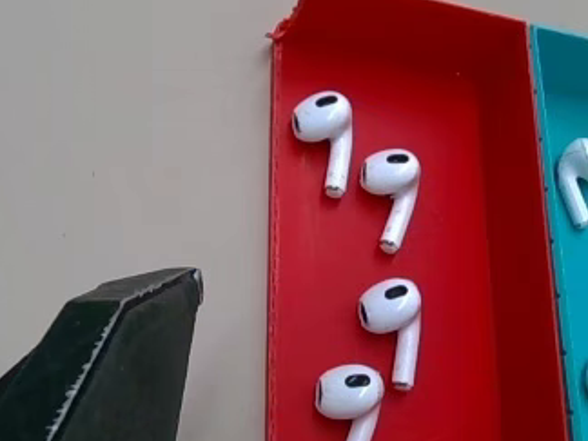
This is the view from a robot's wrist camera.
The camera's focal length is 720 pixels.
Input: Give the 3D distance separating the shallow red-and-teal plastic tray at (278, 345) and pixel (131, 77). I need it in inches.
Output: 3.4
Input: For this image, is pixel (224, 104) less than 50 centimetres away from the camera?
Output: Yes.
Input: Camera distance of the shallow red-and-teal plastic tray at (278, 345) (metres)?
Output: 0.192
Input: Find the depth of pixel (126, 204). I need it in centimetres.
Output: 19.7
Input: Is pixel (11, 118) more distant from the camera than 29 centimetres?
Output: No.
